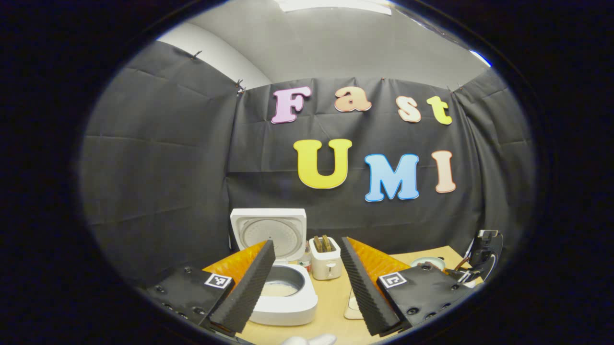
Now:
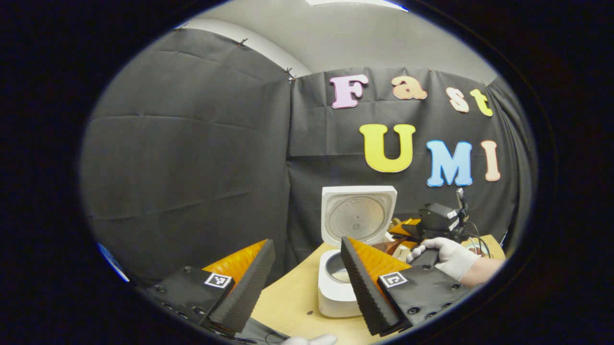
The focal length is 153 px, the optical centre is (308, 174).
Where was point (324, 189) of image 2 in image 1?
[233, 211]
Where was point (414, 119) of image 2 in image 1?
[353, 133]
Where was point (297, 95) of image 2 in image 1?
[241, 109]
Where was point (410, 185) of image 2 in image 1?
[346, 201]
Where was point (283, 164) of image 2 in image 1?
[222, 180]
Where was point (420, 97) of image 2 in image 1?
[363, 109]
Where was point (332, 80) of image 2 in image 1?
[275, 94]
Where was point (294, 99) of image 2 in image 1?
[238, 114]
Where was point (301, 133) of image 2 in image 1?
[240, 149]
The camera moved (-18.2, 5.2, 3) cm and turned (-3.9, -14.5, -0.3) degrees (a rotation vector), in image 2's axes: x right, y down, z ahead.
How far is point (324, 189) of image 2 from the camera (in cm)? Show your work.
Match in image 1: (233, 211)
Lens distortion: too large to triangulate
Depth ≈ 49.5 cm
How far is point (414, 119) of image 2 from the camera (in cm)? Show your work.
Match in image 1: (353, 133)
Lens distortion: too large to triangulate
Depth ≈ 75.5 cm
